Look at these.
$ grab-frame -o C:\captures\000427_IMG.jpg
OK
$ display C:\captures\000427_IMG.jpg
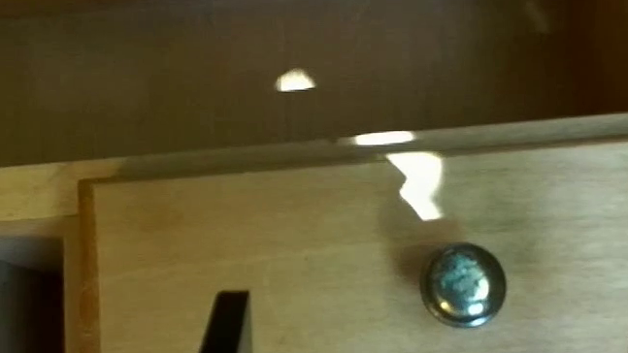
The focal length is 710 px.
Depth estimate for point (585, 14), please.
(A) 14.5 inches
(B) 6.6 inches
(A) 14.5 inches
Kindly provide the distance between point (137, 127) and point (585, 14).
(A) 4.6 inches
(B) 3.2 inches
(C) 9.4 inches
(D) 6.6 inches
(C) 9.4 inches
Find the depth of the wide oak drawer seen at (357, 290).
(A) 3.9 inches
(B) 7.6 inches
(B) 7.6 inches
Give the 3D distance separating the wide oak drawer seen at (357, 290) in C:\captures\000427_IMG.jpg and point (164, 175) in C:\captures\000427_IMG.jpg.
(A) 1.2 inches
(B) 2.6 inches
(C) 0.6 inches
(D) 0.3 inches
(B) 2.6 inches
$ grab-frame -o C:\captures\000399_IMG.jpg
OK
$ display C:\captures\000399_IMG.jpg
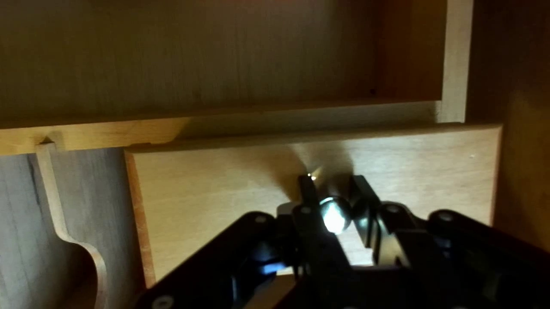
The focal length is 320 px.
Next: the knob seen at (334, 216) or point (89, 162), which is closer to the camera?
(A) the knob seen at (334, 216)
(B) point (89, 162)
(A) the knob seen at (334, 216)
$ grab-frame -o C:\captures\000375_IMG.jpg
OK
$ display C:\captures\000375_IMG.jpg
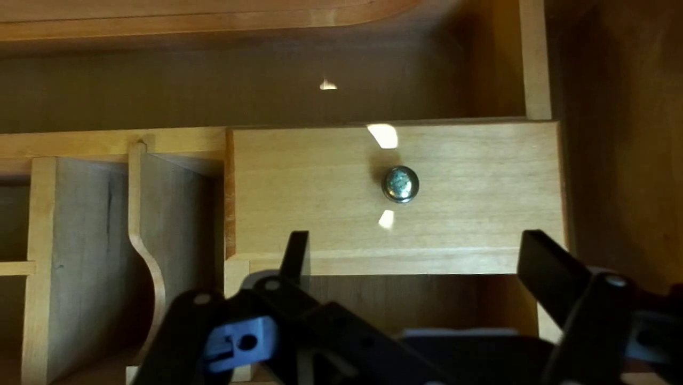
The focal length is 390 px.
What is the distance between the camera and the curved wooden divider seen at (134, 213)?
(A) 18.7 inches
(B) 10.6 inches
(B) 10.6 inches
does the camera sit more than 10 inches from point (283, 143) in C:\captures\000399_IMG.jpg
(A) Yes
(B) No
(B) No
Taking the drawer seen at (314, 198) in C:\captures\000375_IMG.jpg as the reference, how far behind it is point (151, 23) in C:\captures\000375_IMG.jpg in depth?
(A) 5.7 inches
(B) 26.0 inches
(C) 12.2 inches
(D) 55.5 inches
(A) 5.7 inches
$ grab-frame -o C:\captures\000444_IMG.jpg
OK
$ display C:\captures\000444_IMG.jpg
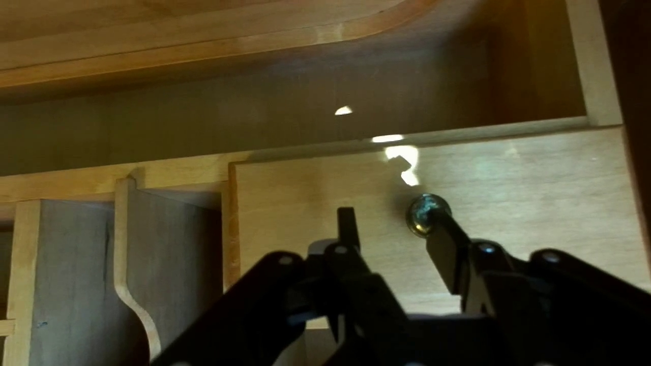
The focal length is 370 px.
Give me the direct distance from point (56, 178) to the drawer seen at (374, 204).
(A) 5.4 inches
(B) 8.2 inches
(B) 8.2 inches
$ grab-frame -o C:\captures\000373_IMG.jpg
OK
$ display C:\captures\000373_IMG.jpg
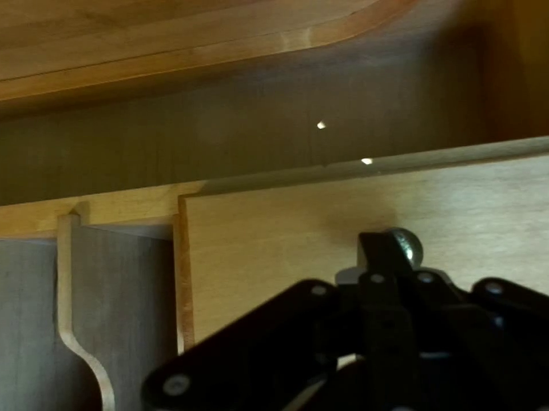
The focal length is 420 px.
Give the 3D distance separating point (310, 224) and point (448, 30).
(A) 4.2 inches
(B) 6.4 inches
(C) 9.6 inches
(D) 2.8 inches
(C) 9.6 inches
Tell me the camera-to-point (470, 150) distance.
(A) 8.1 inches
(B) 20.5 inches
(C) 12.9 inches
(A) 8.1 inches
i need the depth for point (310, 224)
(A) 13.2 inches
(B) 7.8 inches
(B) 7.8 inches
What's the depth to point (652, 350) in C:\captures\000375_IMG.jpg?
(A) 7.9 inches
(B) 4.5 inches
(B) 4.5 inches
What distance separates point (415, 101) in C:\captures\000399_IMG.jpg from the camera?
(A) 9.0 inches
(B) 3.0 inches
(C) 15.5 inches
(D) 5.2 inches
(A) 9.0 inches
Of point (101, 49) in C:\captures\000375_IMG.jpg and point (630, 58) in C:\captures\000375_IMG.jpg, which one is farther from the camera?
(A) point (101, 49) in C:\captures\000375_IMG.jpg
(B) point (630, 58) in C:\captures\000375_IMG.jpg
(A) point (101, 49) in C:\captures\000375_IMG.jpg
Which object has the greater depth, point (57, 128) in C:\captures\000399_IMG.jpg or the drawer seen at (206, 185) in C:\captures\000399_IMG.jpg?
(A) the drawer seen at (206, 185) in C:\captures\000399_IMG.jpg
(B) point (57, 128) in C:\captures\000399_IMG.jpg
(B) point (57, 128) in C:\captures\000399_IMG.jpg
